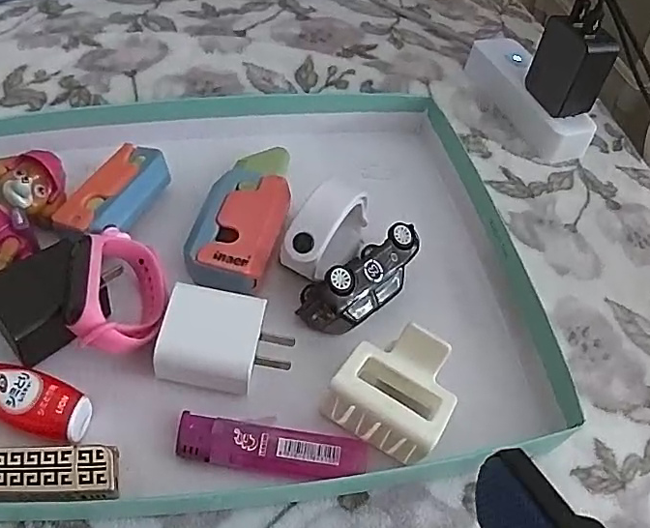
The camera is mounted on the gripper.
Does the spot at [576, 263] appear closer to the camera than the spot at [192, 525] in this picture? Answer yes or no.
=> No
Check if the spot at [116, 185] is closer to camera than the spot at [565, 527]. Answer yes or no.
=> No
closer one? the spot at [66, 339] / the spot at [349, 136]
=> The spot at [66, 339]
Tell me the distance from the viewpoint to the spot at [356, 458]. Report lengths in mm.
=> Around 244 millimeters
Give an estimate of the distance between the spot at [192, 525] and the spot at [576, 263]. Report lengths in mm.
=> Around 272 millimeters
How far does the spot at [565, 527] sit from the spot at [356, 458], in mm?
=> Around 169 millimeters
